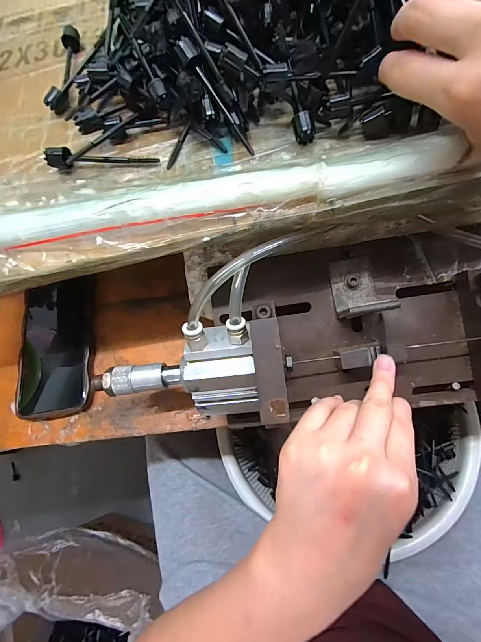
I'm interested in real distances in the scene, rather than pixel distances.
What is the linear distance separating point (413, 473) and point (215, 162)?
0.773 ft

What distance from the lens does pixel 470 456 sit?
0.414 m

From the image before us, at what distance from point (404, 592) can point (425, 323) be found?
0.322 m

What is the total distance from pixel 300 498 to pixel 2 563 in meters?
0.629

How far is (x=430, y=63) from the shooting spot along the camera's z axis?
0.154 m

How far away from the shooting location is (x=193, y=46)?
0.697 ft

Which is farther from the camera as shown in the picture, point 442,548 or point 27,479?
point 27,479

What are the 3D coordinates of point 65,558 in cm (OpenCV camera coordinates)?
(-30.5, 41.4, 54.5)

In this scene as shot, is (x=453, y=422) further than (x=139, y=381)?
Yes

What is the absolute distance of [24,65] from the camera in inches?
11.94

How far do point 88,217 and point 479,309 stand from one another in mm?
295

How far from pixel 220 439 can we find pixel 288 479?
12.00 inches

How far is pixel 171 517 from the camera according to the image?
41.8 centimetres

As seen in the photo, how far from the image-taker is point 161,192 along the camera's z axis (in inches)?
8.20

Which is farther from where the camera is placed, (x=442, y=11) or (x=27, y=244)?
(x=27, y=244)

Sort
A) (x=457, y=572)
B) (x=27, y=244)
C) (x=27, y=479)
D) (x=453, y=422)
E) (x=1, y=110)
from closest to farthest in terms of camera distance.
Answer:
1. (x=27, y=244)
2. (x=1, y=110)
3. (x=457, y=572)
4. (x=453, y=422)
5. (x=27, y=479)

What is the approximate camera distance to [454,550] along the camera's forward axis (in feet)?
1.214

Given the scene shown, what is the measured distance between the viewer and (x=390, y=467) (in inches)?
6.30

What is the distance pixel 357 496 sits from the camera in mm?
157

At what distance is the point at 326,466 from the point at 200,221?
0.548ft

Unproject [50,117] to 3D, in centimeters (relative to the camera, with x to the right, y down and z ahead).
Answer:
(-16.7, -17.9, 27.5)

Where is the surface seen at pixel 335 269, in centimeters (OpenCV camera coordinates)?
(8.2, -4.4, 27.0)

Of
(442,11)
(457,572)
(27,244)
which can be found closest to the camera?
(442,11)
